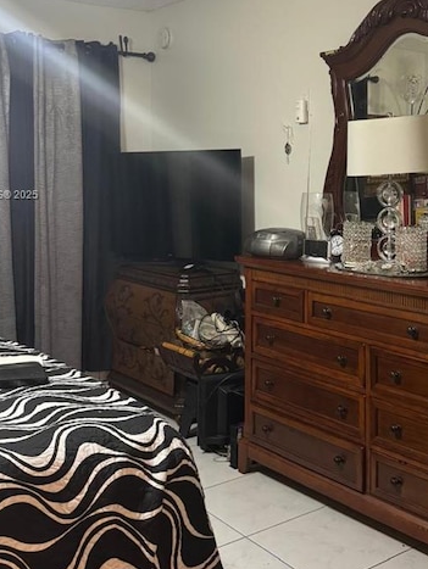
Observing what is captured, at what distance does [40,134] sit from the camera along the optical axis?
4479mm

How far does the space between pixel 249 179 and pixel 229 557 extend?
2.04 meters

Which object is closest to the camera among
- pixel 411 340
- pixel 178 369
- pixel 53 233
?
pixel 411 340

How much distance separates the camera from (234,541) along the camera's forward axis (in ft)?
9.56

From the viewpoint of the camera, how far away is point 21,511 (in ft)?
6.21

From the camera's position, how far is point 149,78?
16.3 feet

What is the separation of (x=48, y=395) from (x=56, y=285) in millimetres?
2357

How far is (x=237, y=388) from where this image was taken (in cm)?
372

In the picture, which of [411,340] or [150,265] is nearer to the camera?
[411,340]

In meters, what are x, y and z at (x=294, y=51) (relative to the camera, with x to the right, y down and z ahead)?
(0.41, -1.19, 3.68)

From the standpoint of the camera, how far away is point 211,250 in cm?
419

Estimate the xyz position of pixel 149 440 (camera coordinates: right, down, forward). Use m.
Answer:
(-0.17, 0.42, 2.11)

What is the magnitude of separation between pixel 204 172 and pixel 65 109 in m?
1.03

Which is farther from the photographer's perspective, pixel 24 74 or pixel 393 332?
pixel 24 74

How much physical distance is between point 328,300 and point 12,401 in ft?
4.17

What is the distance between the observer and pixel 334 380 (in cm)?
300

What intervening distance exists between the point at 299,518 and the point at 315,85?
1983 mm

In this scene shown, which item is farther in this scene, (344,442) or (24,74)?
(24,74)

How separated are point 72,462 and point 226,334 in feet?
6.28

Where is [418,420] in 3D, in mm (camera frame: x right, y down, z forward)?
(729, 481, 2661)

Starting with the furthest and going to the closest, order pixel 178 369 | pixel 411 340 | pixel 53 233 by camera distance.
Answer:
pixel 53 233
pixel 178 369
pixel 411 340

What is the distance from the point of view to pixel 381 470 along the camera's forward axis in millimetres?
2842

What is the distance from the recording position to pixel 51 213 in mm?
4587
